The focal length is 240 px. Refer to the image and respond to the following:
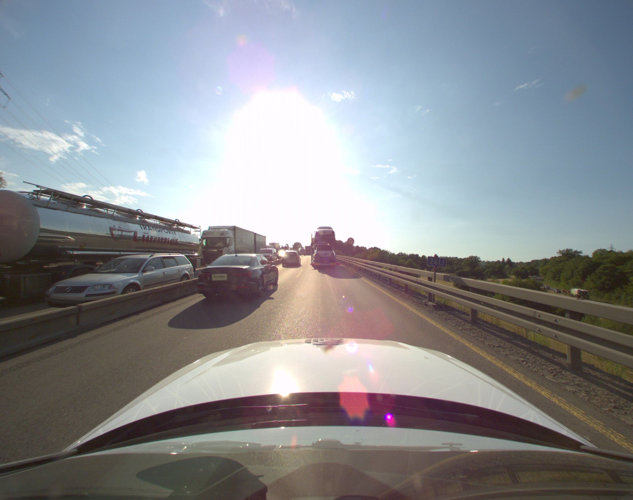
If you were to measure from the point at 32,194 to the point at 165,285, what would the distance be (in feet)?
18.0

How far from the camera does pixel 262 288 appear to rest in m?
8.77

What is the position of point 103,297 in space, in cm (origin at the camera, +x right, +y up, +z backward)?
(-564, -125, -616)

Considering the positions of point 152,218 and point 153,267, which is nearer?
point 153,267

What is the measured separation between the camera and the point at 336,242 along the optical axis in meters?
20.7

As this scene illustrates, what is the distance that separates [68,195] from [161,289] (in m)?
5.16

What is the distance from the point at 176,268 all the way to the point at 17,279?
3940 mm

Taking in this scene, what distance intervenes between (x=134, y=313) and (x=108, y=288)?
1.34 metres

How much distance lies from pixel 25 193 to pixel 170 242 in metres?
6.25

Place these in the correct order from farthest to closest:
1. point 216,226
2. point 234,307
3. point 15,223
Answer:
point 216,226 → point 15,223 → point 234,307

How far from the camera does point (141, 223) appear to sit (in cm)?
1233

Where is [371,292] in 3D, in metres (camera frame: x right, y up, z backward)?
(1.86, -1.59, -8.70)

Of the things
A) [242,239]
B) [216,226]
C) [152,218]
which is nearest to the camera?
[152,218]

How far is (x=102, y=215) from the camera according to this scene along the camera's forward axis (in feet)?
33.2

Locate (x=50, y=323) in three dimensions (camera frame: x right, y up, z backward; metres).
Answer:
(-4.70, -1.29, -4.12)

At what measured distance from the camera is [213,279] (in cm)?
633

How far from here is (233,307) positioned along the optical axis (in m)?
6.42

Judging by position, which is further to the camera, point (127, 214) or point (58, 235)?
point (127, 214)

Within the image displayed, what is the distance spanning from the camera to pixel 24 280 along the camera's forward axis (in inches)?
269

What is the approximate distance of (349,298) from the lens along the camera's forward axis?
24.6 feet

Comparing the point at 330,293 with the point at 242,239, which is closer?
the point at 330,293

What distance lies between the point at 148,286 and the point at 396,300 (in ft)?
25.4

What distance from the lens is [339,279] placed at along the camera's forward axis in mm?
12959
